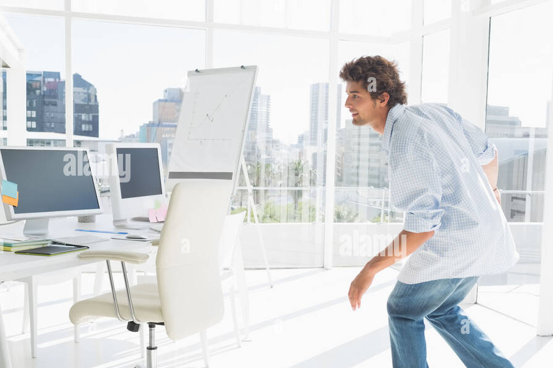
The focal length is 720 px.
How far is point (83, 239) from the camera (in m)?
3.379
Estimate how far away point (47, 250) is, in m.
3.068
